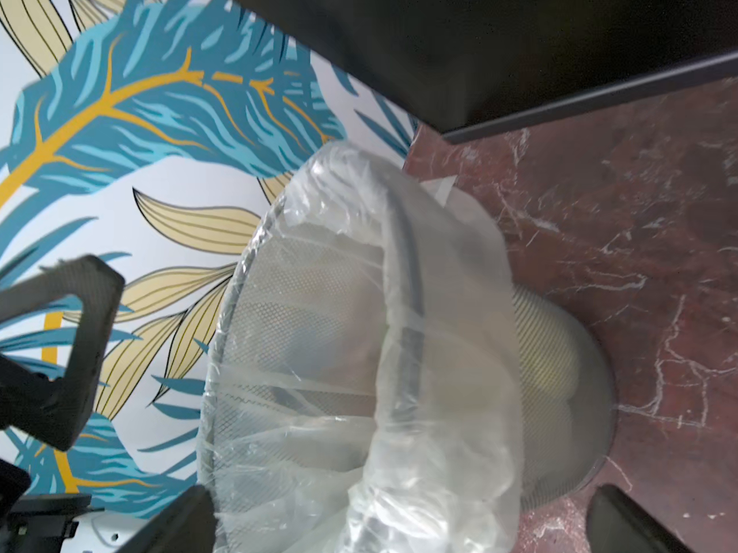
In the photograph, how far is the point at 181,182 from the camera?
0.547m

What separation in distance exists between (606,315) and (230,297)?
33.1 centimetres

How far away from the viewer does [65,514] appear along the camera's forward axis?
37.5 centimetres

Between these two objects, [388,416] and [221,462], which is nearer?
[388,416]

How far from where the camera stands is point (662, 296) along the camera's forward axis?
0.308m

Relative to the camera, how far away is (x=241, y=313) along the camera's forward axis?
0.321 metres

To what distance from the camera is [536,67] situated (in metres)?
0.200

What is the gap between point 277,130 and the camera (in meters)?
0.593

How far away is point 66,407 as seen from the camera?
0.518 feet

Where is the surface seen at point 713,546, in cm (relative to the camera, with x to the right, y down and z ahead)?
(23.9, 17.5, 24.8)

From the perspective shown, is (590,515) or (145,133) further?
(145,133)

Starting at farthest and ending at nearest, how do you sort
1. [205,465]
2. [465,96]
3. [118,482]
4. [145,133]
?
[118,482] → [145,133] → [205,465] → [465,96]

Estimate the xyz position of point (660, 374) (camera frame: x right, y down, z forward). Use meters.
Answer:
(0.237, 0.074, 0.296)

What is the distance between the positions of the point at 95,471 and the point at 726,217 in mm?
801

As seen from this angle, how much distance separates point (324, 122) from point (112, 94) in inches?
10.69

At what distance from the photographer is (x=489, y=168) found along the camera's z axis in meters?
0.497

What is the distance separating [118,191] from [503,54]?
49.5 cm

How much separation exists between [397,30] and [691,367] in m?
0.309

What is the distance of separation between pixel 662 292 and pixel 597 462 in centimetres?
14.5

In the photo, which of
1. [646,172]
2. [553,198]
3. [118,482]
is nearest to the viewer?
[646,172]

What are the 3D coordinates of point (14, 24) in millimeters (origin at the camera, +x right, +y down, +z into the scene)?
(-362, -241, 432)

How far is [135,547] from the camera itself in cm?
7.6
